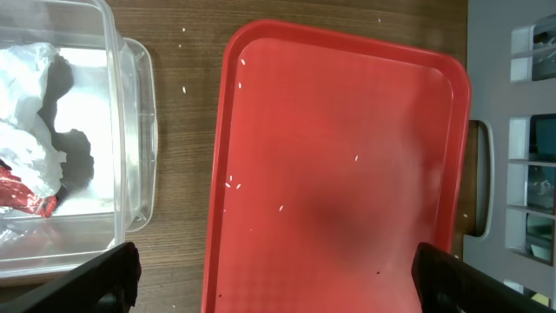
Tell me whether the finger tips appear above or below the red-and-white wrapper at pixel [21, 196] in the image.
below

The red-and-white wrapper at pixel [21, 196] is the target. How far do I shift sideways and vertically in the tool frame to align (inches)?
left 9.0 in / down 2.7 in

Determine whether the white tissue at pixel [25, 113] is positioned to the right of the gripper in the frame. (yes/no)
no

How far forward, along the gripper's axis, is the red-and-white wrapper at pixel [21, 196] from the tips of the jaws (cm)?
13.7 cm

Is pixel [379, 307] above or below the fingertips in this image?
below

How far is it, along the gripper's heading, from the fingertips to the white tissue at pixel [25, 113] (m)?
0.151 m

